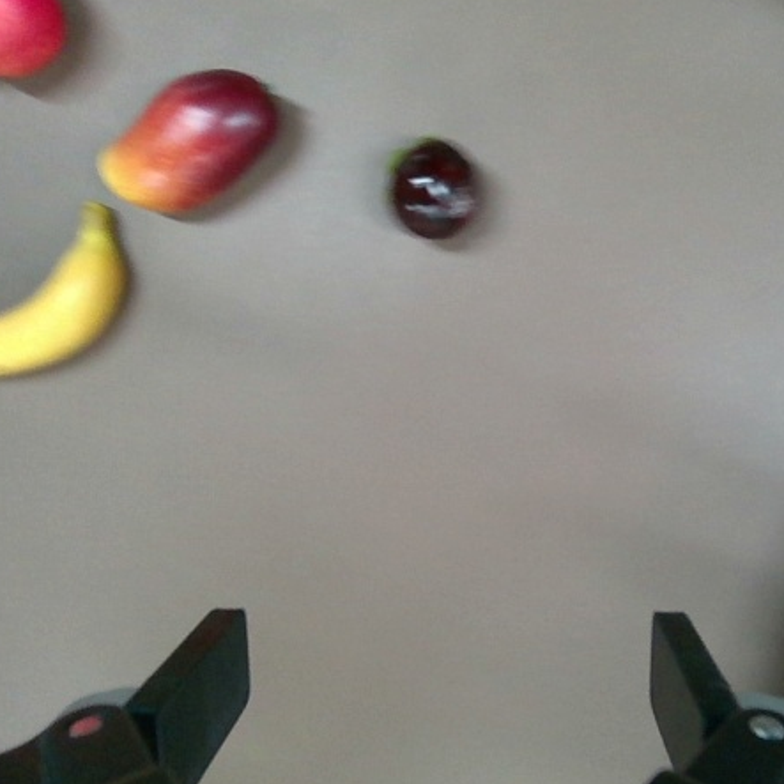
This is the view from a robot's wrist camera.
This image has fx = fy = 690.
<question>Suppose the picture is mirrored top-to-bottom. Is the mango-like fruit at (209, 124) then to the left or right of the banana?</question>
<answer>right</answer>
<question>From the camera's angle, does the mango-like fruit at (209, 124) head right if it's pushed at the banana?</question>
<answer>no</answer>
<question>When handing tools across in bottom-to-top image order, which of the mango-like fruit at (209, 124) or the banana passes over last?</question>
<answer>the mango-like fruit</answer>
